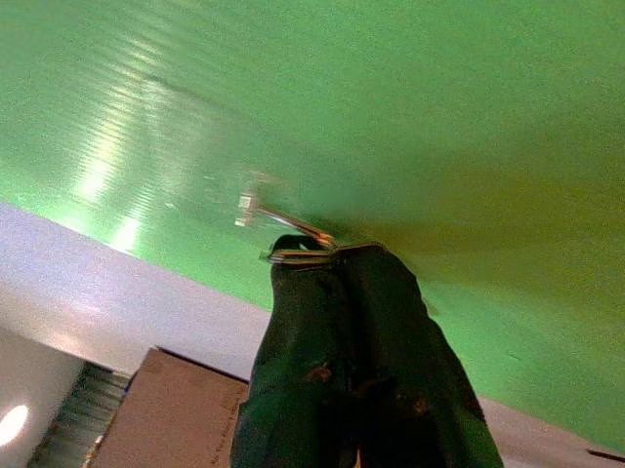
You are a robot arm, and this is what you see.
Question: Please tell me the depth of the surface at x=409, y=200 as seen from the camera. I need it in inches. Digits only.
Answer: 3.1

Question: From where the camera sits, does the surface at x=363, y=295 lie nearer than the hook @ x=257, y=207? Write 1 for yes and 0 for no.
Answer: 1

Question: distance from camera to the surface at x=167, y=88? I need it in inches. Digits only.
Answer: 2.7

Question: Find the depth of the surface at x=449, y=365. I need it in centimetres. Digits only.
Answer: 6.4

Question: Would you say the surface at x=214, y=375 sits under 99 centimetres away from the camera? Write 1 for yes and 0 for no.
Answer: 1

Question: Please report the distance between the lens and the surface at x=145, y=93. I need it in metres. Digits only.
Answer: 0.072

